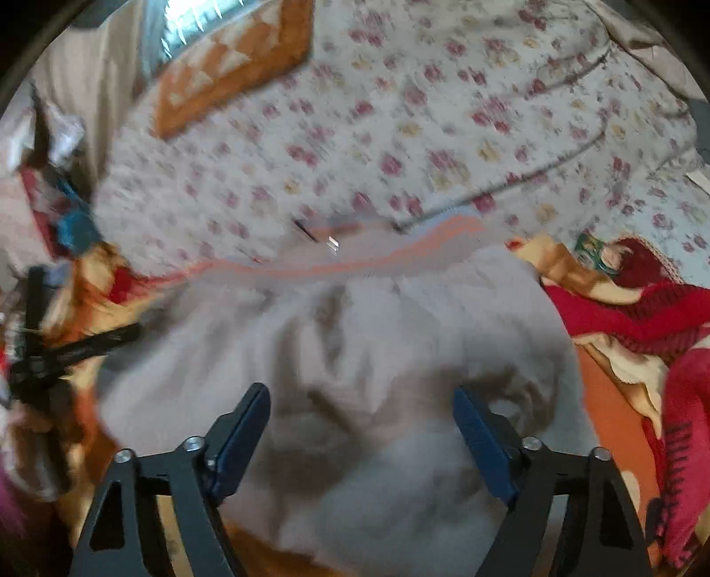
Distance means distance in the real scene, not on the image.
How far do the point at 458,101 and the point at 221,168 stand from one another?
1.250 ft

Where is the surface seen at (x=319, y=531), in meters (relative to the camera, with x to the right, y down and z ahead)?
(-0.019, 0.105, 0.101)

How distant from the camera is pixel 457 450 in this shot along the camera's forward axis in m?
0.111

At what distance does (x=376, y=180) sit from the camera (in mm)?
305

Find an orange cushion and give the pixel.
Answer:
[231,58]

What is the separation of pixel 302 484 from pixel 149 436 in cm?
12.1

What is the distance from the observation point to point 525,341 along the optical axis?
0.136 metres

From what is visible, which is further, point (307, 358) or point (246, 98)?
point (246, 98)

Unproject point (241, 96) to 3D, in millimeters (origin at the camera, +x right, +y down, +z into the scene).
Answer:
(-193, -364, 316)

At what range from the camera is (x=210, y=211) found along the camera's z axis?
1.306 feet

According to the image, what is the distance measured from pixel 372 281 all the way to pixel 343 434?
0.123 m

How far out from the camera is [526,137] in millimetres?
232

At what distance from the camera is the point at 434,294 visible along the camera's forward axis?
0.607 ft

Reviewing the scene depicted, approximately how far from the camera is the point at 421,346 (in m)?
0.153

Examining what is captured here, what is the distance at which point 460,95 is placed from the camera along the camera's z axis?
0.253 m

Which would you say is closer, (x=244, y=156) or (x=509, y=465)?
(x=509, y=465)

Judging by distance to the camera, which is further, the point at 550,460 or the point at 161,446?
the point at 161,446

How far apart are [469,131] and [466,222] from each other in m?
0.158
